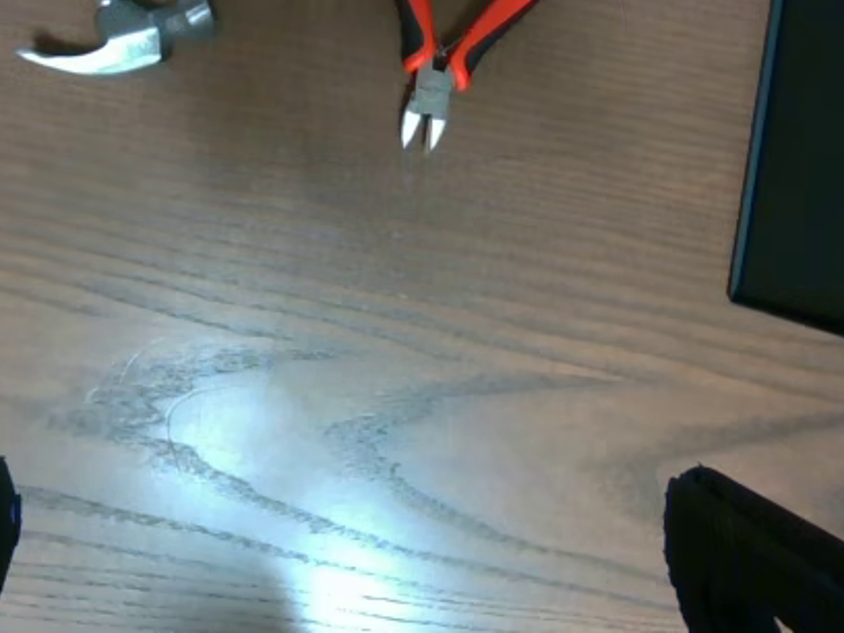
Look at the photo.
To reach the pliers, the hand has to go right.
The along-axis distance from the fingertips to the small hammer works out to 6.5 inches.
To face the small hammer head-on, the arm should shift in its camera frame up.
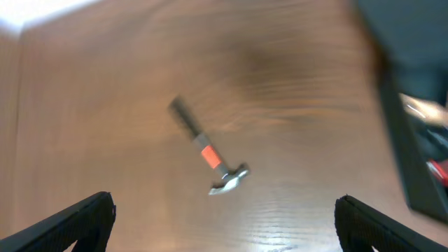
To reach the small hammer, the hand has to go right.
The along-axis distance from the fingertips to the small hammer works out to 8.6 inches.
